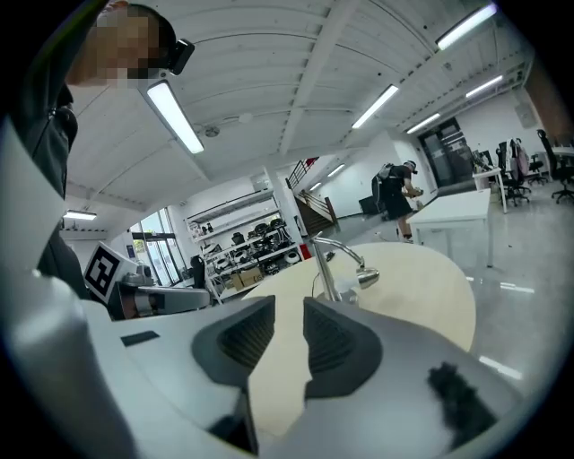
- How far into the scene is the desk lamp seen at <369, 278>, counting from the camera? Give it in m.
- 0.310 metres
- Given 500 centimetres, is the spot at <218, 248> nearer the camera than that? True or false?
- true
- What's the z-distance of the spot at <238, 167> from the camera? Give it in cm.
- 299.3 centimetres
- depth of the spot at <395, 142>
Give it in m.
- 3.185 metres
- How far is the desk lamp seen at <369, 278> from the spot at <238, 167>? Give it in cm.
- 348.4 centimetres
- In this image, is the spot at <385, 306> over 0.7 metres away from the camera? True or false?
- false
